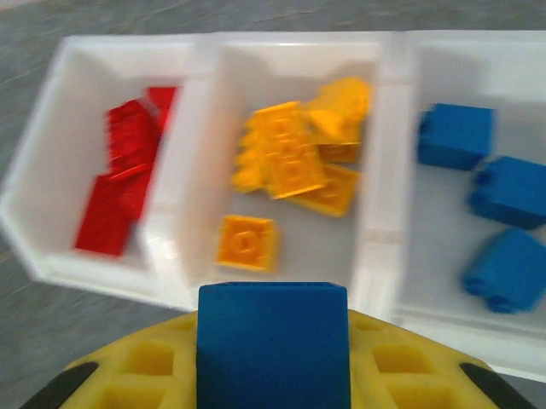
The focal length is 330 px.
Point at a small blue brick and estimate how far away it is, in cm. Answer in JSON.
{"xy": [508, 195], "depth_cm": 19.8}
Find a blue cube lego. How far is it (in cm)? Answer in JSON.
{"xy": [507, 274], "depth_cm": 18.7}
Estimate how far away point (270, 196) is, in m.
0.261
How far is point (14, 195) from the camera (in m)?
0.218
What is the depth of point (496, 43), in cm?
17.9
